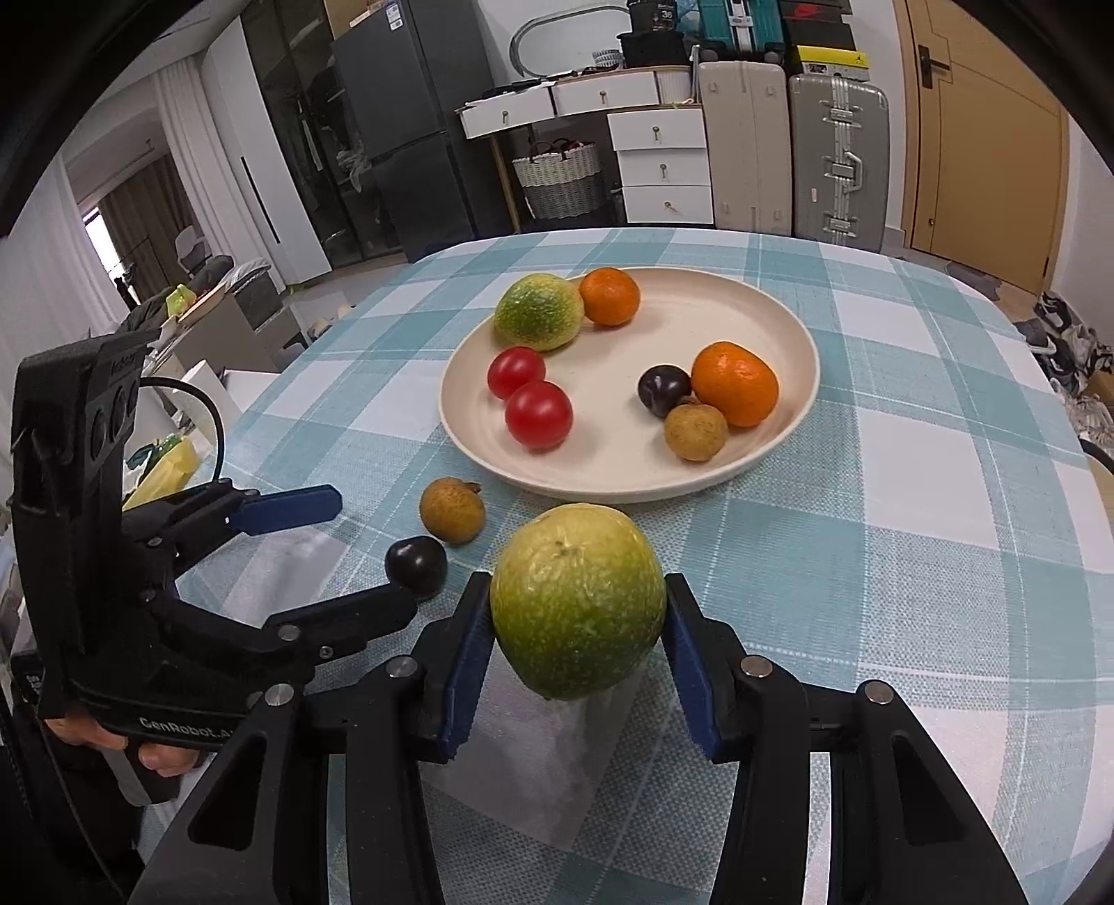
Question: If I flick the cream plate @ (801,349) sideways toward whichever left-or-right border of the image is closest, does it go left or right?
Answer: right

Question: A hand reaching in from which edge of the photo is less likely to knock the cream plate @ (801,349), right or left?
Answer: left

